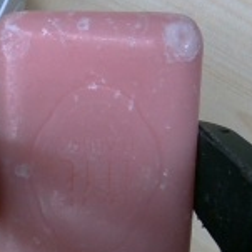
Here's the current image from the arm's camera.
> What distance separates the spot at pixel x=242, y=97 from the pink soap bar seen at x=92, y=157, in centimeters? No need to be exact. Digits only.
14
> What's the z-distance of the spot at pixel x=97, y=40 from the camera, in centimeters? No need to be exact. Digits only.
8
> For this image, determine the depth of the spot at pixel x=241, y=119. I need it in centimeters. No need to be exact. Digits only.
21
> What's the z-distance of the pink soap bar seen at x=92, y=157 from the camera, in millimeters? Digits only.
84
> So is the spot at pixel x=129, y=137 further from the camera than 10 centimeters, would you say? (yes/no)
No.
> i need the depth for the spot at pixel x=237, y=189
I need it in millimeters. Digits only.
80
